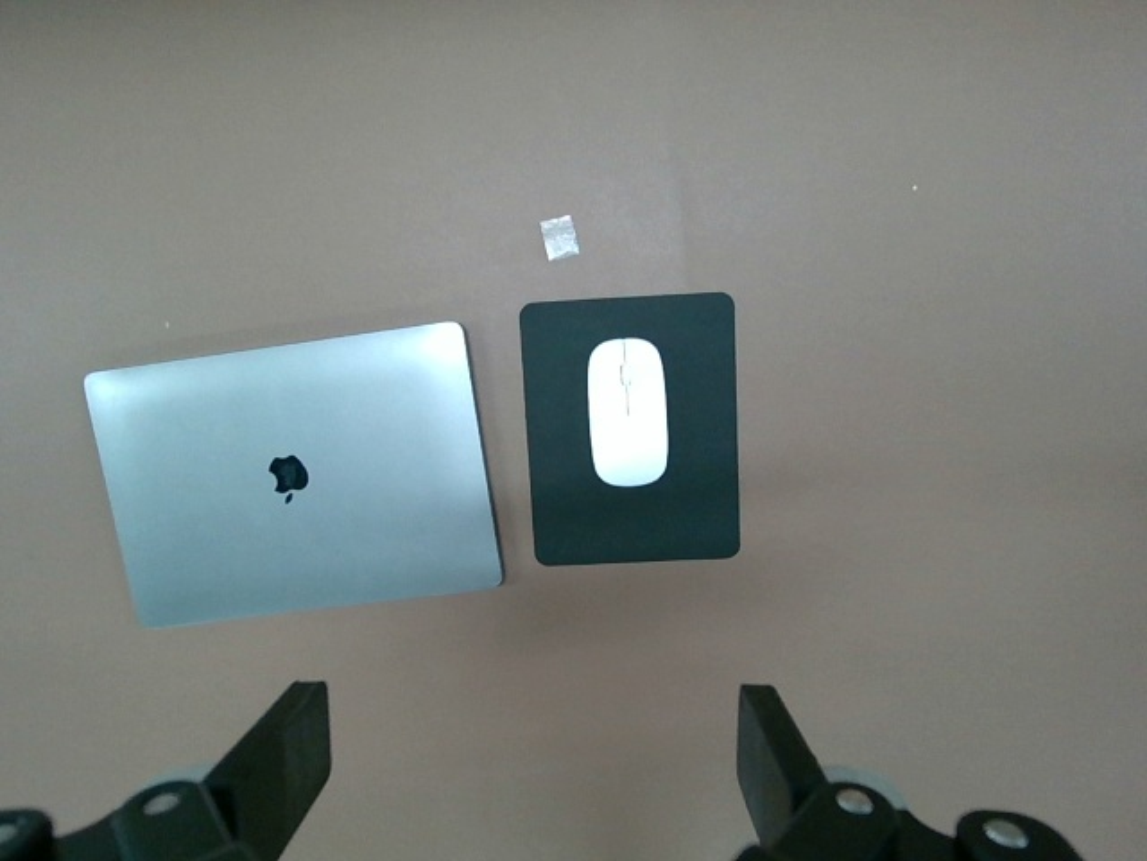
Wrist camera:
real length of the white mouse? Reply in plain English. 0.113 meters or so.
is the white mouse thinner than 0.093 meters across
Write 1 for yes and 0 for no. 1
